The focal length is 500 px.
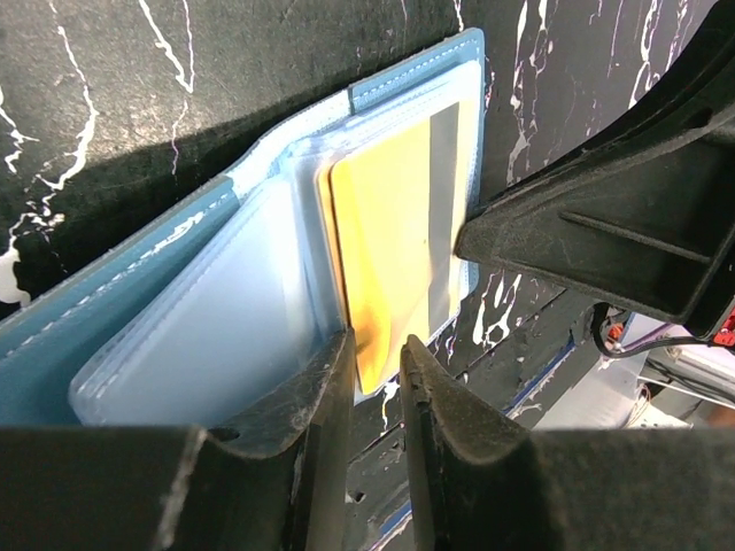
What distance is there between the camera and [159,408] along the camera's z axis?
0.10 m

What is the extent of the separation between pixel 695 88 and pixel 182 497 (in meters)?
0.18

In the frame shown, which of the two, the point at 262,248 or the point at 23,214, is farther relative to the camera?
the point at 262,248

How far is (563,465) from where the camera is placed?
0.03 m

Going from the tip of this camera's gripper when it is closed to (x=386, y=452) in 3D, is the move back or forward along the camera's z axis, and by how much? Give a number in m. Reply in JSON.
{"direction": "forward", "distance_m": 0.070}

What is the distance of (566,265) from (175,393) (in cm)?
13.0

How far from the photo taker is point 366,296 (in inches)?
5.45

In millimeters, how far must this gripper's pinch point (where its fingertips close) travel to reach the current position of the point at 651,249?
100

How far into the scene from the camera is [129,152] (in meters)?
0.09

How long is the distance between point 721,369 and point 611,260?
659mm

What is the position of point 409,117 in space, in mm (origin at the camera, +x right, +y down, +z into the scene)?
(11, -40, 127)

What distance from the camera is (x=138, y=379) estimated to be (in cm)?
9.6

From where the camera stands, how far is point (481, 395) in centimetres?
28.1

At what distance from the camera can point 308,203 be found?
11.5 centimetres

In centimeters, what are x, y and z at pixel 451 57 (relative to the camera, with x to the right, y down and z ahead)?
(2.5, -6.3, 14.4)

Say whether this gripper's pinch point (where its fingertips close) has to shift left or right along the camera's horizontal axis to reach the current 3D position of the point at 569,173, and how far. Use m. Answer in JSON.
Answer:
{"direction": "right", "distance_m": 0.063}

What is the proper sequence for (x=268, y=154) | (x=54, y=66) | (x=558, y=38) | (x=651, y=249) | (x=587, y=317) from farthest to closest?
(x=587, y=317), (x=558, y=38), (x=651, y=249), (x=268, y=154), (x=54, y=66)

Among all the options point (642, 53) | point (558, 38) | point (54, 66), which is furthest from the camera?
point (642, 53)

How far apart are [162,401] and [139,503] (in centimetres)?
7.7

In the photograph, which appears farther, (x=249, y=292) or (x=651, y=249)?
(x=651, y=249)

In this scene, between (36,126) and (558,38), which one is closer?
(36,126)

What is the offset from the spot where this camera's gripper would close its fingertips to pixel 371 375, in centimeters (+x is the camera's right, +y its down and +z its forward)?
(-0.1, 1.2, 0.5)

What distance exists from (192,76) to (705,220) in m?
0.16

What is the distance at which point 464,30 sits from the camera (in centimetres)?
15.1

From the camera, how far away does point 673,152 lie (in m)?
0.15

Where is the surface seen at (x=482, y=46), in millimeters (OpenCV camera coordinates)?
(37, -73, 157)

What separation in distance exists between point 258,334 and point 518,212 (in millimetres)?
94
